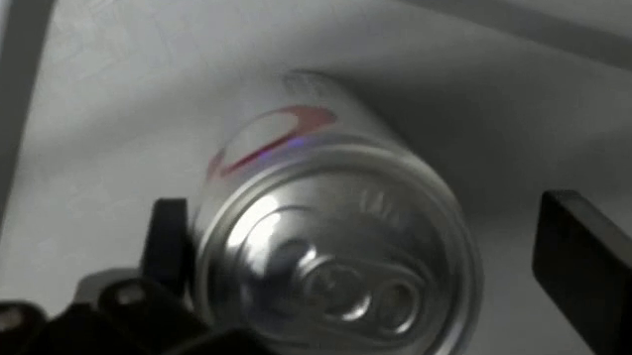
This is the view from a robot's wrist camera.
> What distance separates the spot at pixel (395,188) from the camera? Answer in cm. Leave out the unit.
14.1
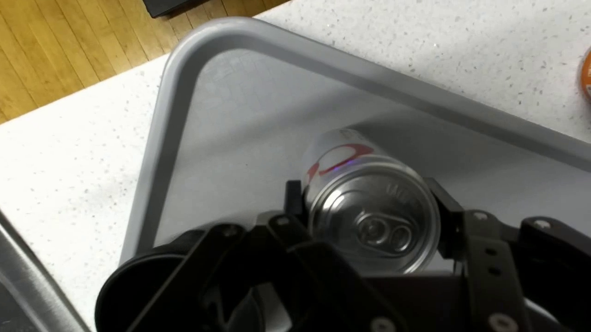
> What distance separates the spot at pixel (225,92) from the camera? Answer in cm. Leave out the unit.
25.7
